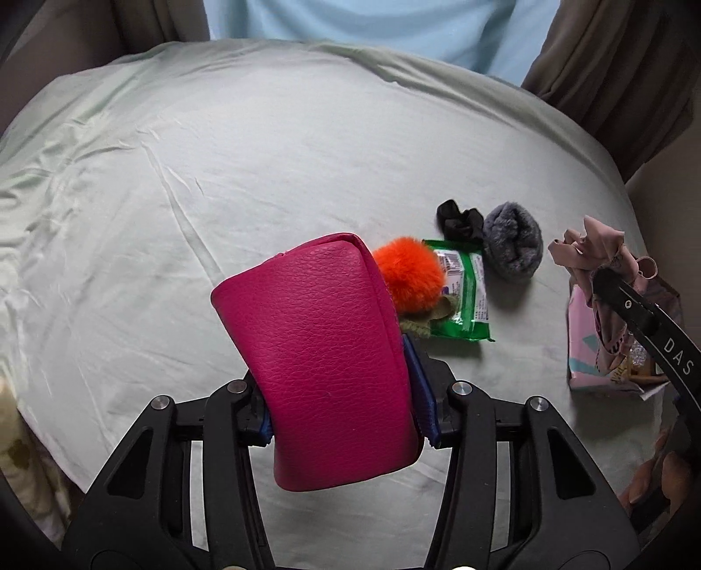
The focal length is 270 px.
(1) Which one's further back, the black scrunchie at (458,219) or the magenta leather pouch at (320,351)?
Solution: the black scrunchie
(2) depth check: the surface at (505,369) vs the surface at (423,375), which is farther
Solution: the surface at (505,369)
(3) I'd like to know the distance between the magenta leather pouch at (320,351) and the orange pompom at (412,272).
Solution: about 129 millimetres
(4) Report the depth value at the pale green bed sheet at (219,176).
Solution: about 265 millimetres
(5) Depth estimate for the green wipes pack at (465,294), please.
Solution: about 221 millimetres
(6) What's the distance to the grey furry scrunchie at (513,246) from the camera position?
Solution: about 224 millimetres
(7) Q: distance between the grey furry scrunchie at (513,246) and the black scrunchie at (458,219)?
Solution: about 62 millimetres
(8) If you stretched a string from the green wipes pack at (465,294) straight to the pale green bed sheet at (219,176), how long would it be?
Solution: about 283 millimetres
